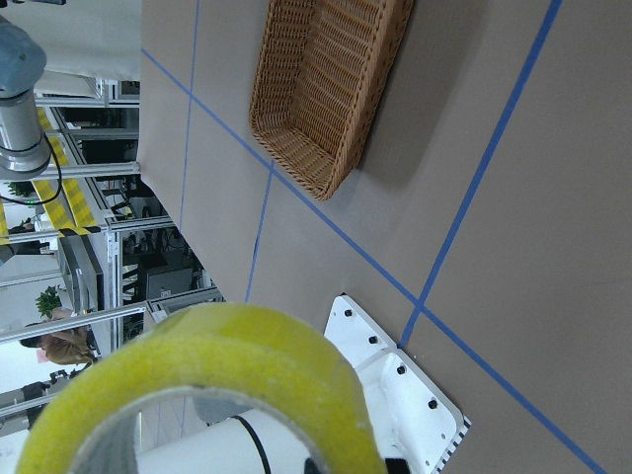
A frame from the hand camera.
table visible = yes
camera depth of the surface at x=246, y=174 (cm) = 93.5
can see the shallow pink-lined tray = no
